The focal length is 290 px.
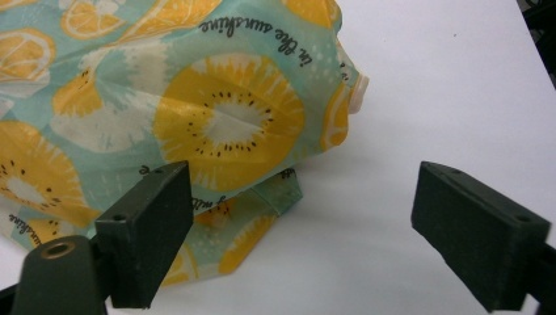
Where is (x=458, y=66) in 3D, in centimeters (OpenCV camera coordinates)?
(13.0, -6.6, 20.3)

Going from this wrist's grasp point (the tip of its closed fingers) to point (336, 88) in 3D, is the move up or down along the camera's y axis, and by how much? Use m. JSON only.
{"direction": "up", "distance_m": 0.031}

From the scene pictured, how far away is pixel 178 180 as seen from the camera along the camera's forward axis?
0.277ft

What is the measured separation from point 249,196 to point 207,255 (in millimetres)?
34

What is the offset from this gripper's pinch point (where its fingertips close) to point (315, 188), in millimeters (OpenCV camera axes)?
(12, 8, 41)

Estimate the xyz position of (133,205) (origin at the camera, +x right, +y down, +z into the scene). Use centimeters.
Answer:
(-3.4, 1.1, 6.7)

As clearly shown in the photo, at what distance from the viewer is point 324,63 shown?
90mm

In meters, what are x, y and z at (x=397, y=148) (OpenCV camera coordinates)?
(0.071, -0.005, 0.166)

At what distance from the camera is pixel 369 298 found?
12.4 centimetres

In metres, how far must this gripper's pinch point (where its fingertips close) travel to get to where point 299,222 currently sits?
0.040

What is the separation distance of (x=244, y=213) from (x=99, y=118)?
7.8cm

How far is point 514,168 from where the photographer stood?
0.514 feet

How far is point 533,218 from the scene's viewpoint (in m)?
0.061

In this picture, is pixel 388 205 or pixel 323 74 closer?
pixel 323 74

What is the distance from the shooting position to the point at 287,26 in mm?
86

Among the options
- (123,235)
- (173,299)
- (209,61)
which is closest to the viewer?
(123,235)

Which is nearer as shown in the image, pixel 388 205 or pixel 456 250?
pixel 456 250

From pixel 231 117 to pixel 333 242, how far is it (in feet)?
0.272

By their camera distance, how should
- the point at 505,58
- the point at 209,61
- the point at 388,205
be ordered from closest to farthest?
the point at 209,61, the point at 388,205, the point at 505,58

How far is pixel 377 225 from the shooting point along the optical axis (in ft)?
0.466

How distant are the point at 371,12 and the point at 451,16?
0.215ft

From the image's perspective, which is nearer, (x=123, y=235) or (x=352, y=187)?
(x=123, y=235)

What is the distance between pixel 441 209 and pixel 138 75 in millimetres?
95

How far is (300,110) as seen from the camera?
3.66 inches

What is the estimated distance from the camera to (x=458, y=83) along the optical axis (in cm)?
19.3

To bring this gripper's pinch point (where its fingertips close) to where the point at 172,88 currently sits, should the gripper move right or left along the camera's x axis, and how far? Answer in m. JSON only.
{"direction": "left", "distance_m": 0.040}

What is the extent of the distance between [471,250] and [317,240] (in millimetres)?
76
